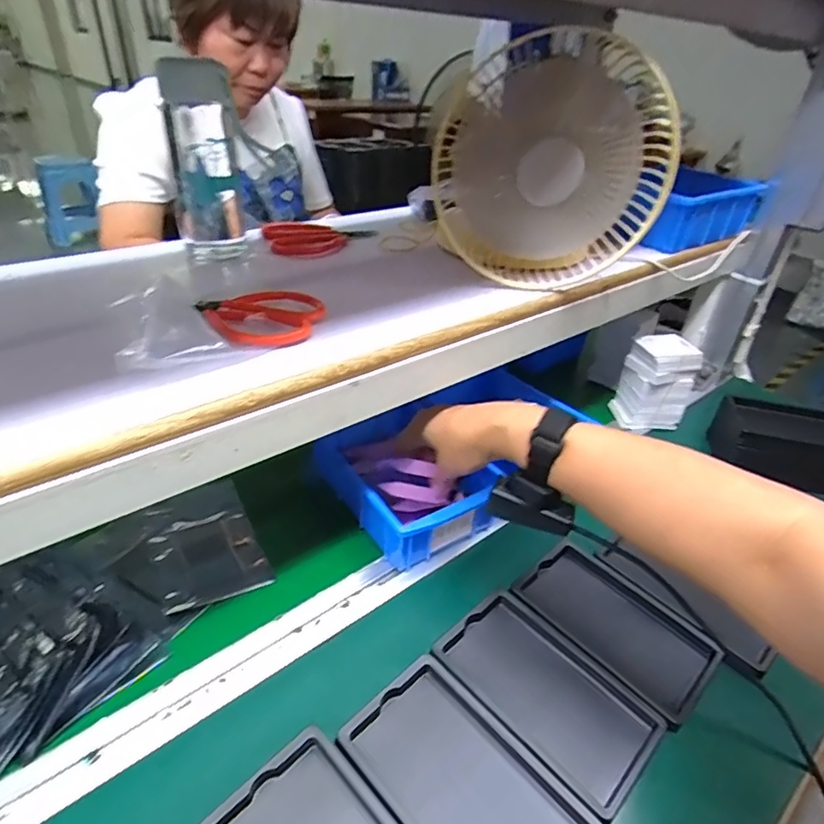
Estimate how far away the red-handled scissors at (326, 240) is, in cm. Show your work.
Edges: (261, 233), (377, 233)
True size parallel to the image plane ≈ 12.4 cm
Apparent size = 377 - 261 = 116 px
Focal length ≈ 540 px
Distance = focal length * true size / apparent size = 540 * 12.4 / 116 = 57.7 cm
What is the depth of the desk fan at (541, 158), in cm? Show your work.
Edges: (555, 25), (555, 291)
True size parallel to the image plane ≈ 23.9 cm
Apparent size = 291 - 25 = 266 px
Distance = focal length * true size / apparent size = 540 * 23.9 / 266 = 48.5 cm
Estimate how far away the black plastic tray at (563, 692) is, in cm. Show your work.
Edges: (467, 617), (636, 779)
True size parallel to the image plane ≈ 18.3 cm
Apparent size = sqrt((636 - 467)^2 + (779 - 617)^2) = 234 px
Distance = focal length * true size / apparent size = 540 * 18.3 / 234 = 42.2 cm
